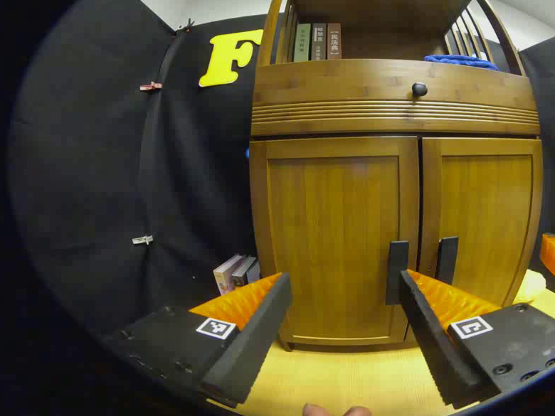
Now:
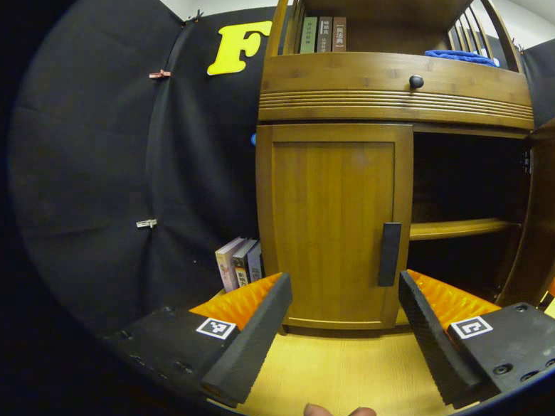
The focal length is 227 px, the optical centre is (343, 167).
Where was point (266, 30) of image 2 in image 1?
[258, 38]
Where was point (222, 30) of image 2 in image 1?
[213, 39]
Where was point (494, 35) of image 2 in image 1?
[493, 38]
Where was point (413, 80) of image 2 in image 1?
[415, 87]
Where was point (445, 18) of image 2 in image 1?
[441, 22]
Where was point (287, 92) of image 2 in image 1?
[281, 104]
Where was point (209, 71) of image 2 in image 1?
[201, 83]
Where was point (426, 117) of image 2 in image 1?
[431, 127]
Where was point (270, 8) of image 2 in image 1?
[262, 16]
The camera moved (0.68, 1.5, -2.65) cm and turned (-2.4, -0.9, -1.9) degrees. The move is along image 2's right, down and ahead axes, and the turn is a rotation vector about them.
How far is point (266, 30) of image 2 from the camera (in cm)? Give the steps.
Match in image 1: (258, 38)
Lens distortion: too large to triangulate
Depth ≈ 82.0 cm
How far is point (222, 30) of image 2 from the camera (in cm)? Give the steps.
Match in image 1: (213, 39)
Lens distortion: too large to triangulate
Depth ≈ 79.0 cm
